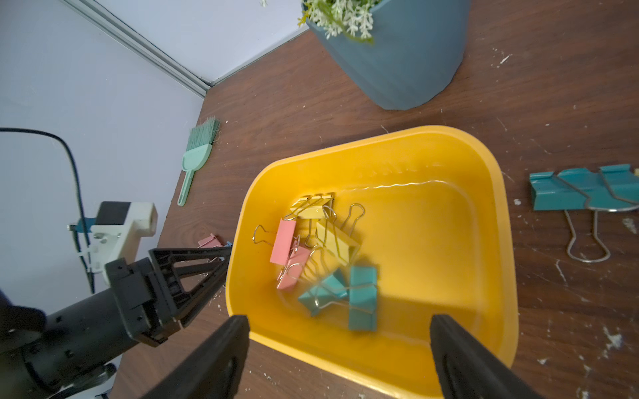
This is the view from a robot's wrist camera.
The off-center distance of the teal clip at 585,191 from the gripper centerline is 16.8 centimeters right.
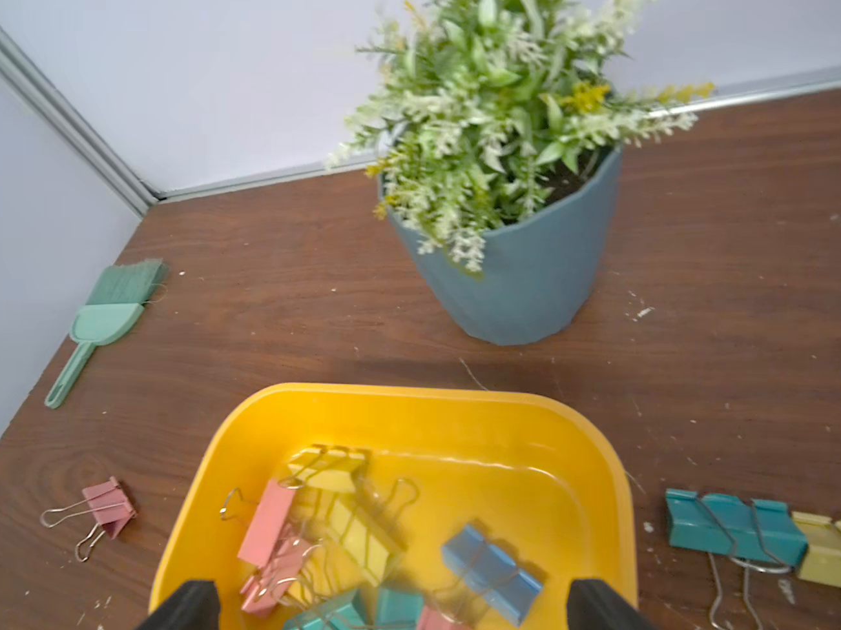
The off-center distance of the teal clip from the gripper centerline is 17.3 centimeters right.
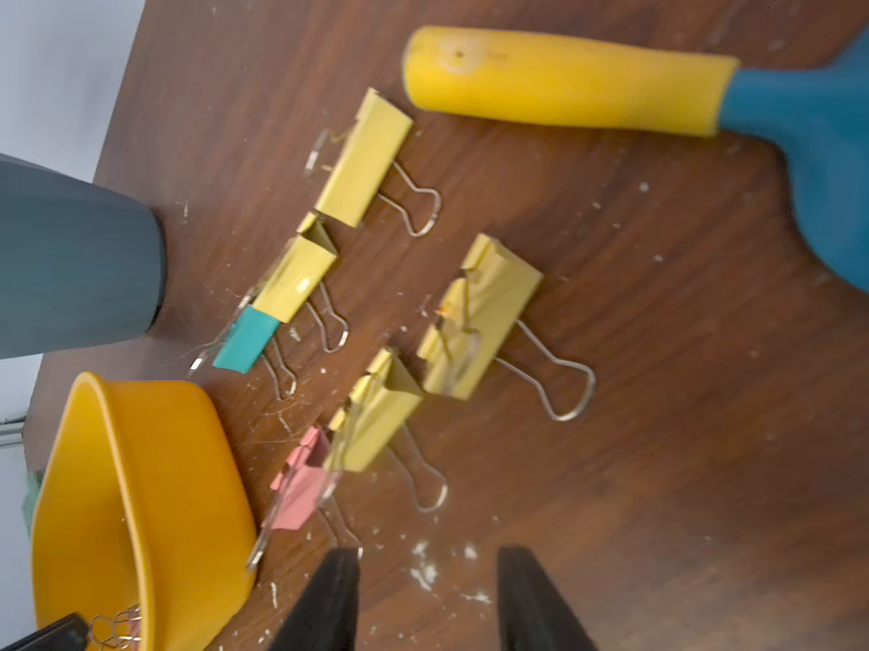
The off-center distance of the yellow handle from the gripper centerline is 4.3 centimeters right.
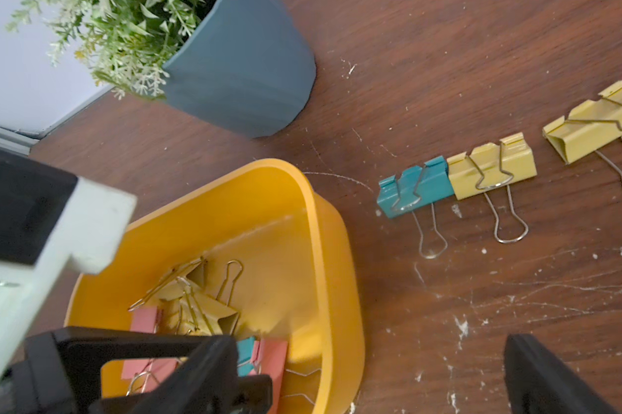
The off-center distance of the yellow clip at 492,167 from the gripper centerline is 8.3 centimeters right.
